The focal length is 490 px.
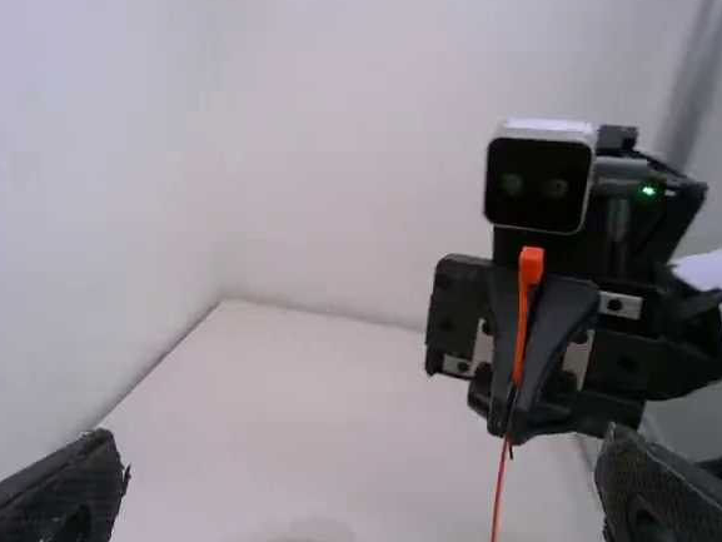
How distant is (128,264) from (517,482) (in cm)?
63.0

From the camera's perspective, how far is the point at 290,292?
40.76 inches

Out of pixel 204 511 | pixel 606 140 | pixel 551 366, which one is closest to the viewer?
pixel 551 366

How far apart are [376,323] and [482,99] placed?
0.480 meters

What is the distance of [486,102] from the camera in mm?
851

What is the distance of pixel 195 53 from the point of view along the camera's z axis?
2.769 ft

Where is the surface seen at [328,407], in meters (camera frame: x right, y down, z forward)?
(-0.050, 0.210, 0.750)

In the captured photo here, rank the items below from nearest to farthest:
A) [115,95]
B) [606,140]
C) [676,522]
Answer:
[676,522], [606,140], [115,95]

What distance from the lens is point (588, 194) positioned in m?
0.198

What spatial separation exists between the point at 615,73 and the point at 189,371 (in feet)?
2.811

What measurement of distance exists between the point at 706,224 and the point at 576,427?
0.858 metres

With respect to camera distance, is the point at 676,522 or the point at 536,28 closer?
the point at 676,522

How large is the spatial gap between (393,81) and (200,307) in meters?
0.571

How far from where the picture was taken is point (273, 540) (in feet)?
1.716

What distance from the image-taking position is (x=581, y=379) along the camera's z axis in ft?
0.693

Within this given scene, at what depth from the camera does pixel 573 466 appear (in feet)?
2.239

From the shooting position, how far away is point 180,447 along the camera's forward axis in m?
0.636

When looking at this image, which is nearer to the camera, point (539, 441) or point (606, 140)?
point (606, 140)

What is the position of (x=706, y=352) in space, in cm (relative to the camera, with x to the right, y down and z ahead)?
(20.9, 4.9, 29.4)

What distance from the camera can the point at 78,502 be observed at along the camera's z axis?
0.079 meters

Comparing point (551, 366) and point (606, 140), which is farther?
point (606, 140)

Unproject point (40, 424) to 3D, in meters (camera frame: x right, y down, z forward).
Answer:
(-0.386, 0.186, 0.578)

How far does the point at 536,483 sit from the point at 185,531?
17.38 inches
